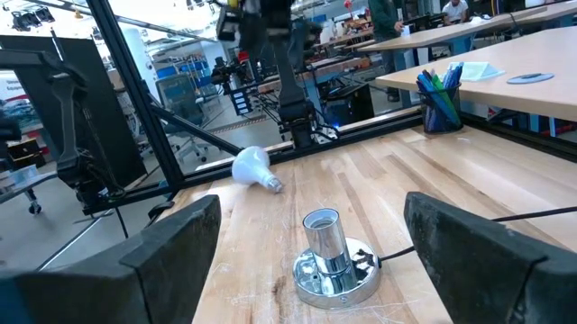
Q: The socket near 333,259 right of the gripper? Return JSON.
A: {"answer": true}
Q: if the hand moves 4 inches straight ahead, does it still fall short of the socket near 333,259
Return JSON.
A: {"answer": true}
